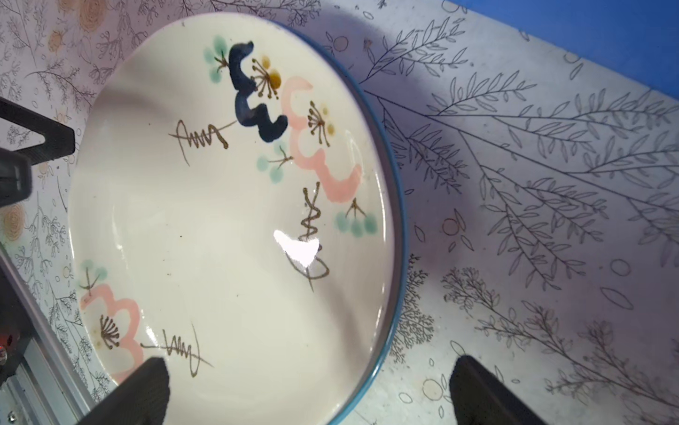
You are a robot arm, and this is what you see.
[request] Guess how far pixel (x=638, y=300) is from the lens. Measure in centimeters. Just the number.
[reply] 13.5
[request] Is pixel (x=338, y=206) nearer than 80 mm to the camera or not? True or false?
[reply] False.
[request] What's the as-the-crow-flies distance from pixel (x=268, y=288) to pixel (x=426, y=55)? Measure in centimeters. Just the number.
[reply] 13.5
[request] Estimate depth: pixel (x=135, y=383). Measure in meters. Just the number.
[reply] 0.079
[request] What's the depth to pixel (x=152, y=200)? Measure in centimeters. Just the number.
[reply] 18.2
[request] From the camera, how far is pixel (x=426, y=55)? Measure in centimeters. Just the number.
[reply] 15.9
